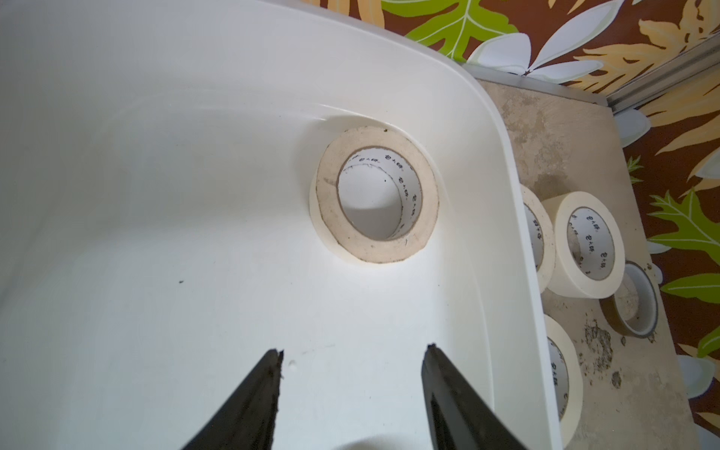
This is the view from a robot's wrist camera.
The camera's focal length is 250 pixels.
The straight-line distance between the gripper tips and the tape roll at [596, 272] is 0.358m.
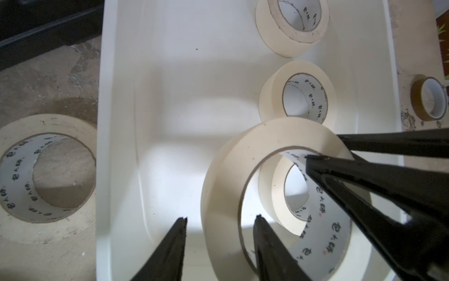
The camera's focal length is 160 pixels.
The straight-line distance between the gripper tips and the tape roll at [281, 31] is 0.252m.
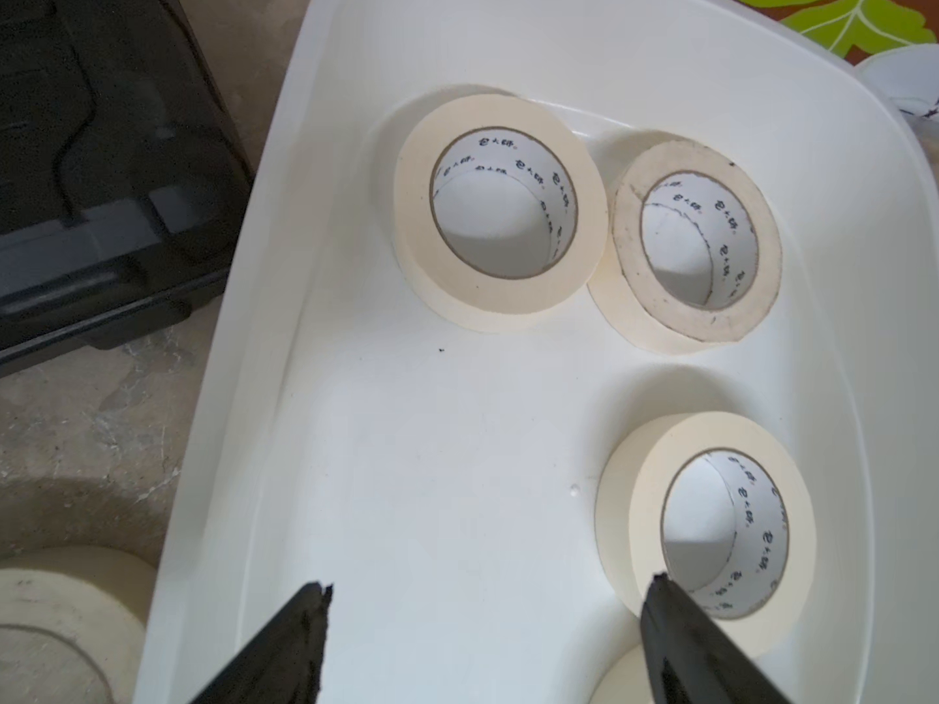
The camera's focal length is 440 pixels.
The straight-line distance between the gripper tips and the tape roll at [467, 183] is 0.227m.
